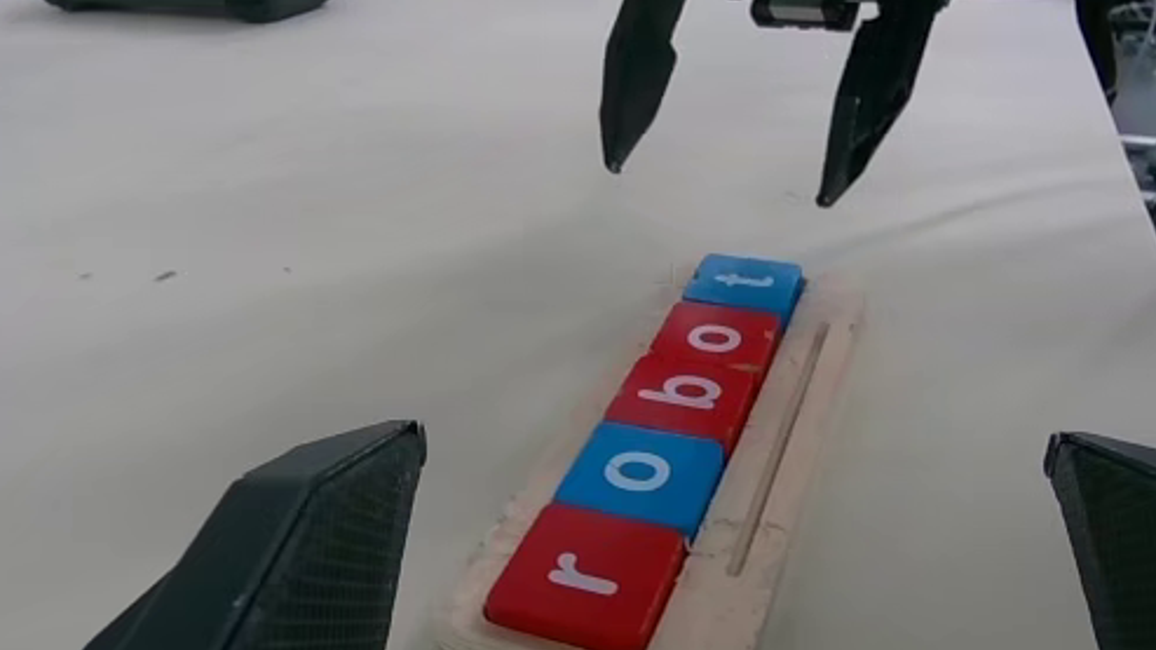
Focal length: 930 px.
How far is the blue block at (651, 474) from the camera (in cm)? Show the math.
True size ≈ 3.1 cm
Edges: (581, 456), (715, 491)
Apparent size = √((715 − 581)² + (491 − 456)²) = 138 px
Depth = focal length × true size ÷ apparent size = 930 × 3.1 ÷ 138 = 20.9 cm
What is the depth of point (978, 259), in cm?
30.8
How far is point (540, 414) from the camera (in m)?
0.239
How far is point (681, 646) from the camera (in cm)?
16.6
